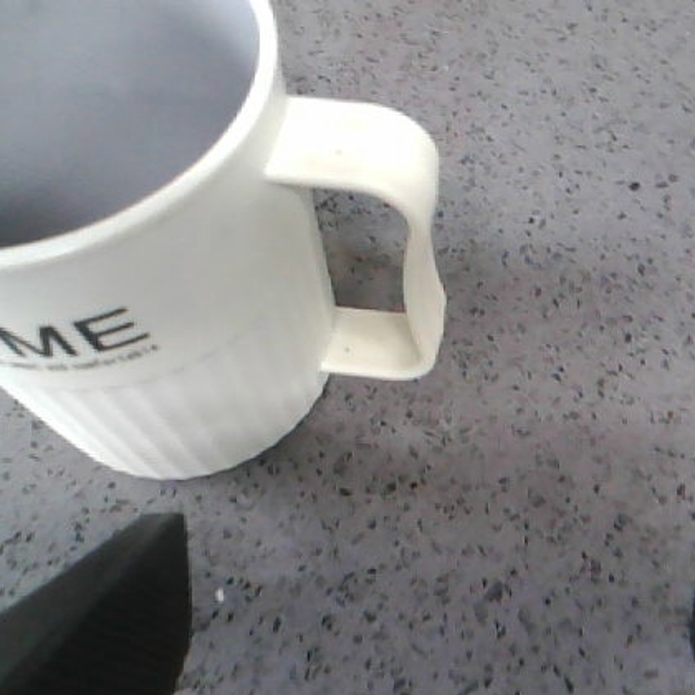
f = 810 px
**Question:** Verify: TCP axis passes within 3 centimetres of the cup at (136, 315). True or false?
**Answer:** false

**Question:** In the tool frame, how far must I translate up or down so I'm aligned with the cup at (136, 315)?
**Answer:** Move the gripper 3.3 centimetres up.

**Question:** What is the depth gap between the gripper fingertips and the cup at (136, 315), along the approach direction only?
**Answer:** That'd be 3.1 centimetres.

